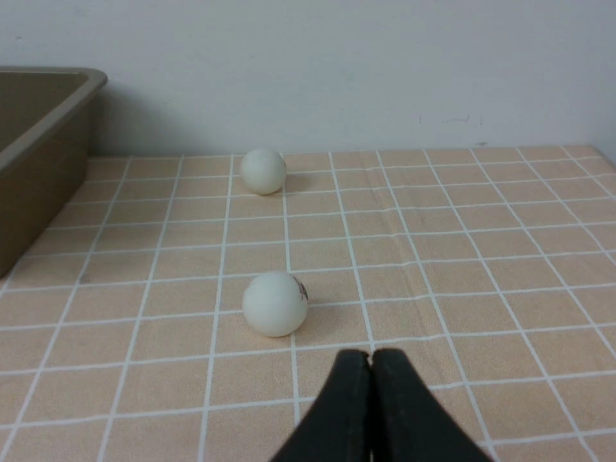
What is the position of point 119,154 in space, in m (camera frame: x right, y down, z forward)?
(-0.184, -0.074, 0.590)

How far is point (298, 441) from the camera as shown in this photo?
82mm

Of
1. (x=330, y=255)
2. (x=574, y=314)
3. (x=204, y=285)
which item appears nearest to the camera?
(x=574, y=314)

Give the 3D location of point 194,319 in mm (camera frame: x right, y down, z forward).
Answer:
(-72, 56, 374)

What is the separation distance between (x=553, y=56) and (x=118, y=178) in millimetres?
420

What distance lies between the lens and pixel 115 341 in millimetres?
361

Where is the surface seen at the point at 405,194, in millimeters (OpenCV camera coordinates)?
(86, -32, 508)

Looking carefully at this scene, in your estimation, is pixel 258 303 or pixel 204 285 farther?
pixel 204 285

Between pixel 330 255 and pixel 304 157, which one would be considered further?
pixel 304 157

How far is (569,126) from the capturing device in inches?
22.79

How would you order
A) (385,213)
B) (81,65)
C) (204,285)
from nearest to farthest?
1. (204,285)
2. (385,213)
3. (81,65)

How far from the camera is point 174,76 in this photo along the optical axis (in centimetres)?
54.9

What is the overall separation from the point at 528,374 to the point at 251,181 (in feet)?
0.903

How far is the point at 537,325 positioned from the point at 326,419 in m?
0.309

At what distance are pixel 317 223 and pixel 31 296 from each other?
20.8 cm

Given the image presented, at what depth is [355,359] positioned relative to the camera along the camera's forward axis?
0.355ft

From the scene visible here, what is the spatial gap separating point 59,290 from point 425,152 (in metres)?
0.355

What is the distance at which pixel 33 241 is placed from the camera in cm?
45.5

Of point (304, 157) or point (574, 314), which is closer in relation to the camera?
point (574, 314)

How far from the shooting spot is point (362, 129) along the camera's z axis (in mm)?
578

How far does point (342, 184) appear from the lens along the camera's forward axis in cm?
52.5

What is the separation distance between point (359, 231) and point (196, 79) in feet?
0.726

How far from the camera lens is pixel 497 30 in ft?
1.735
